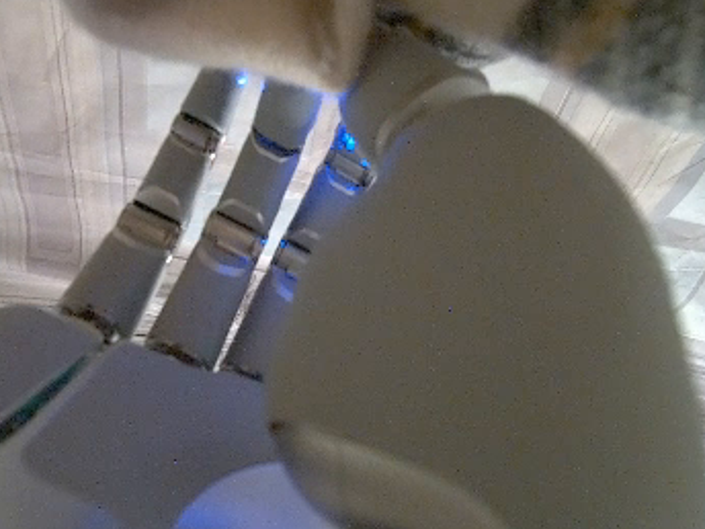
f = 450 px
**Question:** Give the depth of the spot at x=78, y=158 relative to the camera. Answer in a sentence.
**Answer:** The spot at x=78, y=158 sits 42.2 centimeters from the camera.

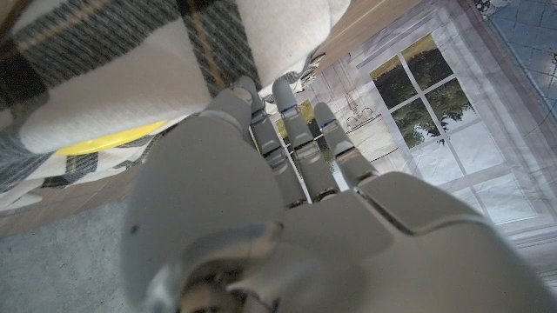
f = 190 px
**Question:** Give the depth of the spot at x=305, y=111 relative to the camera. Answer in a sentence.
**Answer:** The spot at x=305, y=111 sits 67.8 centimeters from the camera.

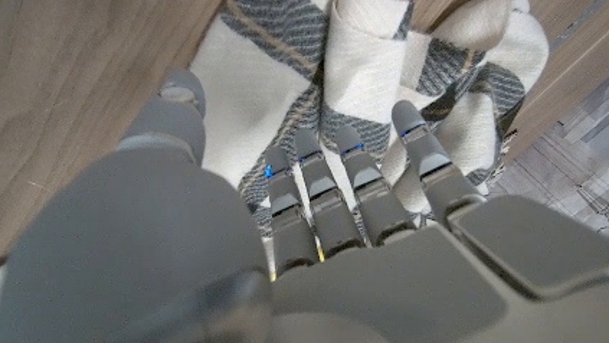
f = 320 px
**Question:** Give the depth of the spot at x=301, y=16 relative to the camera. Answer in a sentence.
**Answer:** The spot at x=301, y=16 sits 19.5 centimeters from the camera.

